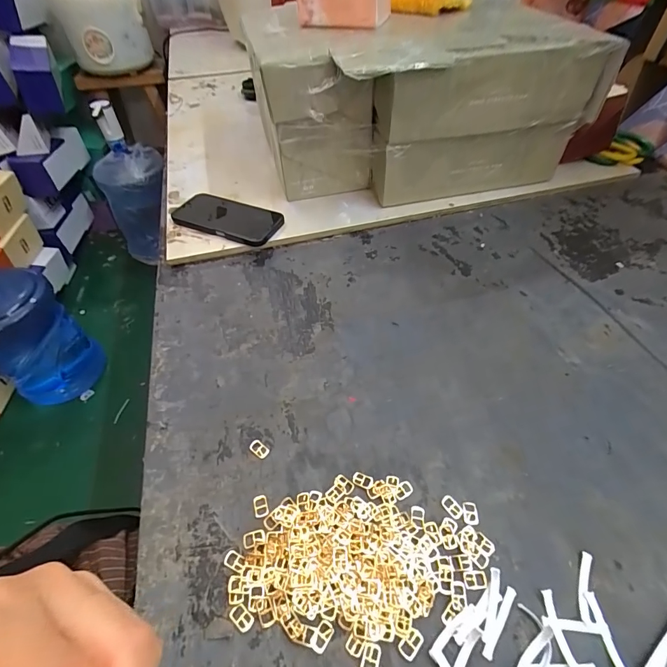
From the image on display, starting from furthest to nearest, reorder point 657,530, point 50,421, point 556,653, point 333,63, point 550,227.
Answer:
point 50,421
point 550,227
point 333,63
point 657,530
point 556,653

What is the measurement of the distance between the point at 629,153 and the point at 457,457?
673 mm

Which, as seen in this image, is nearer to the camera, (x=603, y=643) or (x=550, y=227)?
(x=603, y=643)

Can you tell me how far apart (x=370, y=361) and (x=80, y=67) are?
6.773ft

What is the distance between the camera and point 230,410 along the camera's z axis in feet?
1.27

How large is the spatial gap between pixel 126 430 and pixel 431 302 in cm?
108.9

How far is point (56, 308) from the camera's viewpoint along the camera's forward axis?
3.678 feet

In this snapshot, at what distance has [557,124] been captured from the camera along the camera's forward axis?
1.804 ft

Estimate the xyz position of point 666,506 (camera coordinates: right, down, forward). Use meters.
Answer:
(0.289, 0.150, 0.322)

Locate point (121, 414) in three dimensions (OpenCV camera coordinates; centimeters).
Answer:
(-68.0, 25.8, 118.9)

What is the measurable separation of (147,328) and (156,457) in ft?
4.09

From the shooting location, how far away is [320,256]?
0.54m

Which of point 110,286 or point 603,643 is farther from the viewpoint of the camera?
point 110,286

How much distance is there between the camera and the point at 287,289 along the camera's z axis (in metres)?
0.51

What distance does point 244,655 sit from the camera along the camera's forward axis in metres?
0.26

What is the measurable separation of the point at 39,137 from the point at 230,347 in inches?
57.39

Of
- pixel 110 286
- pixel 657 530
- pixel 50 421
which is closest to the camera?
pixel 657 530

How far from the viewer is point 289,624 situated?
27.2cm

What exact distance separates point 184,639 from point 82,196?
1967 mm

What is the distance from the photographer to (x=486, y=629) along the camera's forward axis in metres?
0.27

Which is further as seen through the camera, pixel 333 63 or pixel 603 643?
pixel 333 63

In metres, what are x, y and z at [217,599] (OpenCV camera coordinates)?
(-0.089, 0.202, 0.283)

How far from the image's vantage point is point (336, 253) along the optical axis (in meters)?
0.54
